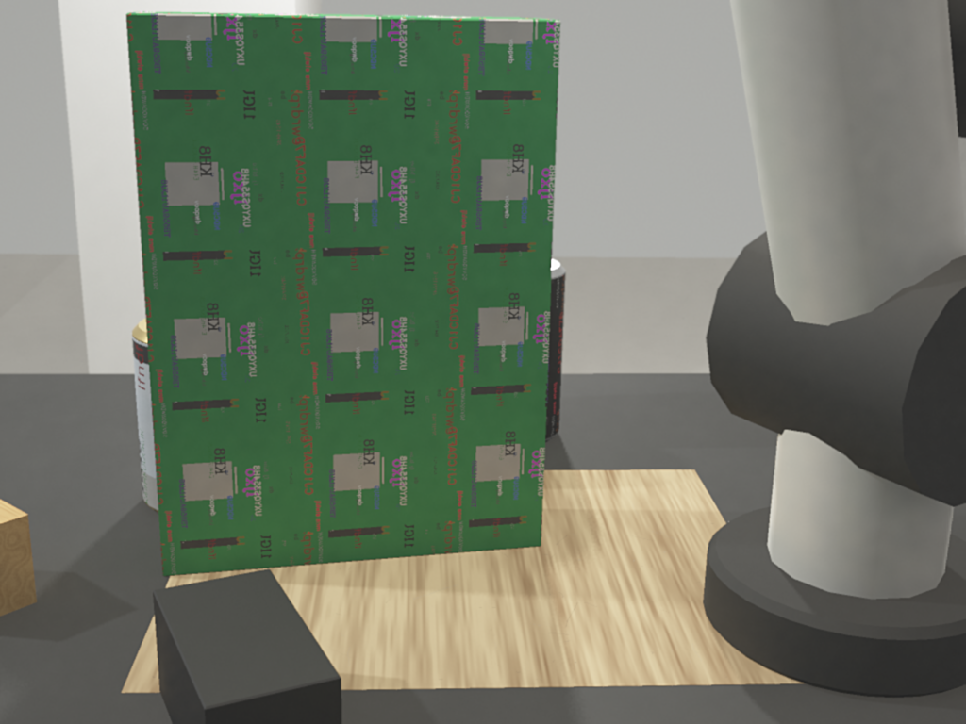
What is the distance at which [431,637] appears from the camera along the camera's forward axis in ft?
1.861

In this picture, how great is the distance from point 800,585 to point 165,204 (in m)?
0.348

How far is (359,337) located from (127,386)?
0.382 m

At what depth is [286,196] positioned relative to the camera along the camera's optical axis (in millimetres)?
577

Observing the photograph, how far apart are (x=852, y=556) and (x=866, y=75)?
21.6 centimetres

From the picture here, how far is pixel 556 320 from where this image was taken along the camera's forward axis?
794mm

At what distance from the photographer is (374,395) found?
0.616 m

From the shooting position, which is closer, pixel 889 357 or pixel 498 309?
pixel 889 357

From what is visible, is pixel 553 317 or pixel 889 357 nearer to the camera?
pixel 889 357

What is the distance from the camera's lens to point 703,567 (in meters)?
0.643

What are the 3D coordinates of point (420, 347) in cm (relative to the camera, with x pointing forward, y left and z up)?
(61.4, 3.2, 0.8)

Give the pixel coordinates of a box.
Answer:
(344, 282)

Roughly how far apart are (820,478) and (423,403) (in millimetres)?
205

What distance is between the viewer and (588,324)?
4144 mm

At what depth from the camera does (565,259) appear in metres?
5.177

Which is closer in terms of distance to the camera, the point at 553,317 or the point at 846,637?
the point at 846,637

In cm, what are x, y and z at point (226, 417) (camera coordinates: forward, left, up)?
(60.3, 13.0, -2.8)

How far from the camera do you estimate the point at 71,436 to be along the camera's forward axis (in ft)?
2.670
